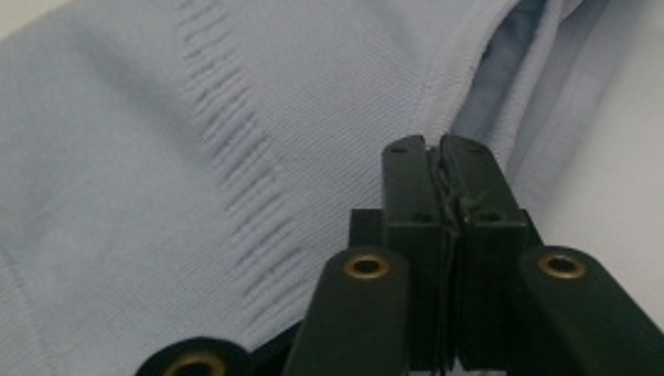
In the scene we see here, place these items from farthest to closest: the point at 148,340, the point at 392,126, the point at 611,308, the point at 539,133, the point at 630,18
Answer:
the point at 630,18
the point at 539,133
the point at 392,126
the point at 148,340
the point at 611,308

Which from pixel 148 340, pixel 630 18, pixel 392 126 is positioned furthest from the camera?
pixel 630 18

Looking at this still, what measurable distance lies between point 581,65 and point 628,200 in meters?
0.055

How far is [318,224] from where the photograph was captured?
0.393 feet

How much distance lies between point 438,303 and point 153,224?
0.237 feet

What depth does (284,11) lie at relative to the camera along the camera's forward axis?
0.160 meters

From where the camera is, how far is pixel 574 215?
0.531 feet

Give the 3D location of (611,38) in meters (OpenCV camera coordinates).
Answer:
(0.108, -0.058, 0.193)

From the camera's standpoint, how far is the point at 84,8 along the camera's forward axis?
0.527 ft

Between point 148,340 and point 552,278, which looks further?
point 148,340

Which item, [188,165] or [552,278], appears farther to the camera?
[188,165]

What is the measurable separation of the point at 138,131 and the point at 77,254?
0.036 m

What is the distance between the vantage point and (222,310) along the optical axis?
0.109 meters

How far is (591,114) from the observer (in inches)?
7.10

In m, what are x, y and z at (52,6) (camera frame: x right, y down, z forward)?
(-0.118, -0.078, 0.234)

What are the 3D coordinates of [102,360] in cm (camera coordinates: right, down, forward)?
(-4.2, 3.2, 10.7)

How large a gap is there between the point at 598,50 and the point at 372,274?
167 mm

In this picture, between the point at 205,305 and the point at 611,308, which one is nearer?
the point at 611,308

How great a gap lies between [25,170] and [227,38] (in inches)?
2.37

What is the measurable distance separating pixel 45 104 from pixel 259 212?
0.070m

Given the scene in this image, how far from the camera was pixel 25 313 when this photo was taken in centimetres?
11.4

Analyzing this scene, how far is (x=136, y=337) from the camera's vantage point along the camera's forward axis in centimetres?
10.9

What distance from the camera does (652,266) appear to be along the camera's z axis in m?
0.151
